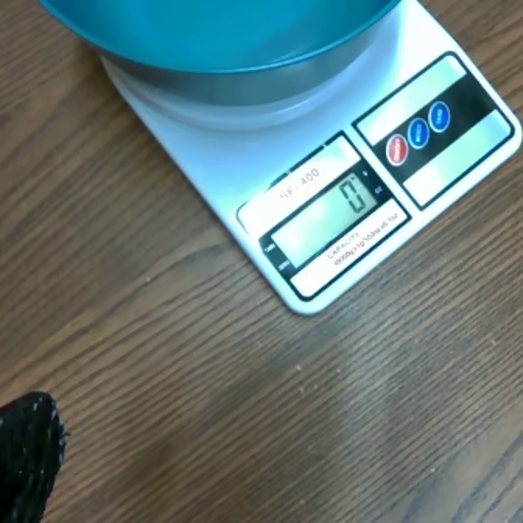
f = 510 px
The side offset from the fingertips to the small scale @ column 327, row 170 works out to 0.9 cm right.
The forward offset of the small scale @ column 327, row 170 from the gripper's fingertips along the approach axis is 16.7 cm.
